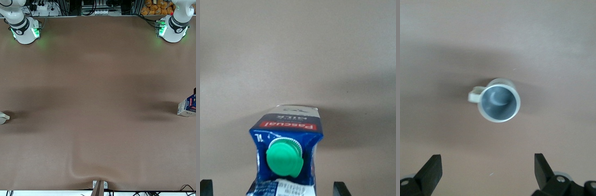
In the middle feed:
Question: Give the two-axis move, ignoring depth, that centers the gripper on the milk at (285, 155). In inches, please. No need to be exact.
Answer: 0 right, 1 up

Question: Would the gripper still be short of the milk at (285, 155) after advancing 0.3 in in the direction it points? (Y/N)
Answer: Y

